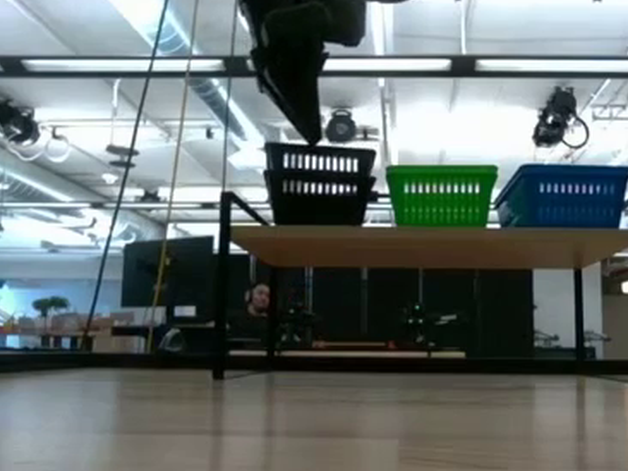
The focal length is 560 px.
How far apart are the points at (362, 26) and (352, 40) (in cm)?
3.6
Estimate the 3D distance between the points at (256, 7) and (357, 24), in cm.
9.3
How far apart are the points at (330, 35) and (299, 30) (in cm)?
3.2
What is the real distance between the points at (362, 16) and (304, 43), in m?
0.073
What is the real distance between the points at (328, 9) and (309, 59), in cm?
5.5
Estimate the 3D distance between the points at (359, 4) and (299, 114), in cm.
11.9
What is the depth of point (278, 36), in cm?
44.8
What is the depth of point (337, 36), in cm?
55.9
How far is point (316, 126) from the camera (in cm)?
53.7
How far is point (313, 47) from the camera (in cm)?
50.3
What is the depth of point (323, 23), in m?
0.456
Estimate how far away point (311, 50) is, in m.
0.503
